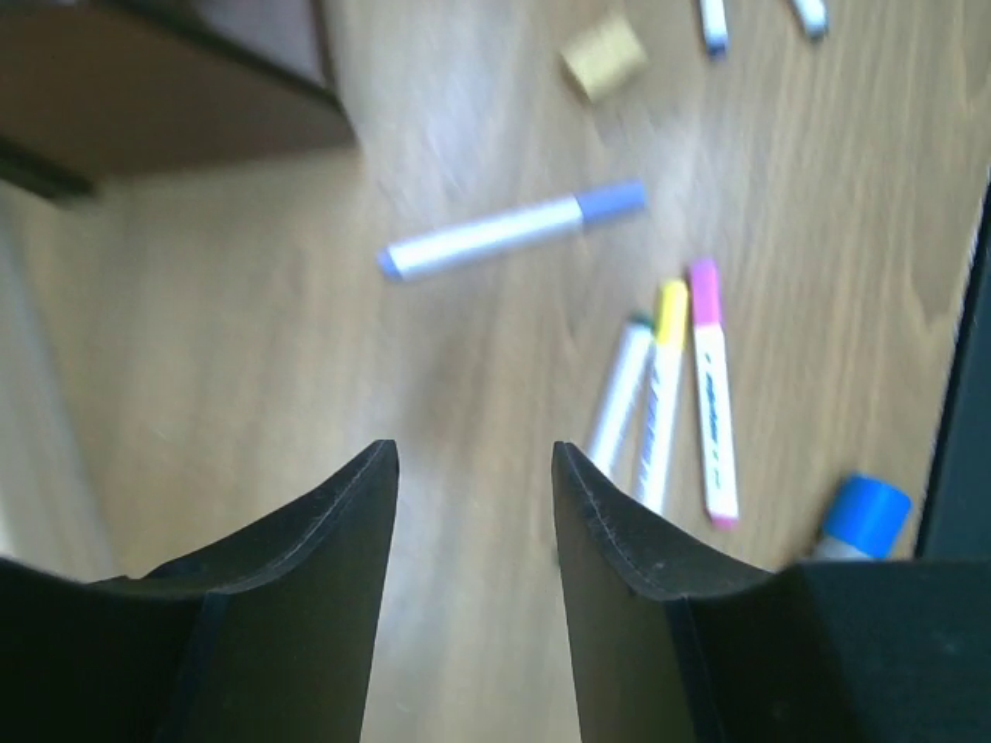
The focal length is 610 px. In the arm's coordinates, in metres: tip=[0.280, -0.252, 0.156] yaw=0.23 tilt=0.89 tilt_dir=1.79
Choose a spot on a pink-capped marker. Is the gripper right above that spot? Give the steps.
Pink-capped marker: pixel (703, 274)
Spot straight below the gripper: (484, 424)
Error right in the image ≈ 0.100 m
Error up in the image ≈ 0.068 m
Image right, in the arm's axes = (cos(yaw), sin(yaw)) = (cos(0.23), sin(0.23)) = (0.974, 0.228)
Image up, in the arm's axes = (-sin(yaw), cos(yaw)) = (-0.228, 0.974)
Move = error right * image right + error up * image up = 0.100 * (0.974, 0.228) + 0.068 * (-0.228, 0.974) = (0.082, 0.089) m
New position = tip + move = (0.280, -0.252) + (0.082, 0.089) = (0.362, -0.163) m
Distance to move = sqrt(0.082^2 + 0.089^2) = 0.121 m
Lined up (within 0.02 m)? 0.121 >= 0.02, so no
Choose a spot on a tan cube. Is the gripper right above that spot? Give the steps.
Tan cube: pixel (604, 58)
Spot straight below the gripper: (484, 424)
Error right in the image ≈ 0.055 m
Error up in the image ≈ 0.163 m
Image right, in the arm's axes = (cos(yaw), sin(yaw)) = (cos(0.23), sin(0.23)) = (0.974, 0.228)
Image up, in the arm's axes = (-sin(yaw), cos(yaw)) = (-0.228, 0.974)
Move = error right * image right + error up * image up = 0.055 * (0.974, 0.228) + 0.163 * (-0.228, 0.974) = (0.016, 0.171) m
New position = tip + move = (0.280, -0.252) + (0.016, 0.171) = (0.296, -0.081) m
Distance to move = sqrt(0.016^2 + 0.171^2) = 0.172 m
Lined up (within 0.02 m)? 0.172 >= 0.02, so no
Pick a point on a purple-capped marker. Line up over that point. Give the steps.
Purple-capped marker: pixel (452, 246)
Spot straight below the gripper: (484, 424)
Error right in the image ≈ -0.014 m
Error up in the image ≈ 0.081 m
Image right, in the arm's axes = (cos(yaw), sin(yaw)) = (cos(0.23), sin(0.23)) = (0.974, 0.228)
Image up, in the arm's axes = (-sin(yaw), cos(yaw)) = (-0.228, 0.974)
Move = error right * image right + error up * image up = -0.014 * (0.974, 0.228) + 0.081 * (-0.228, 0.974) = (-0.032, 0.076) m
New position = tip + move = (0.280, -0.252) + (-0.032, 0.076) = (0.248, -0.176) m
Distance to move = sqrt((-0.032)^2 + 0.076^2) = 0.082 m
Already lined up (within 0.02 m)? 0.082 >= 0.02, so no
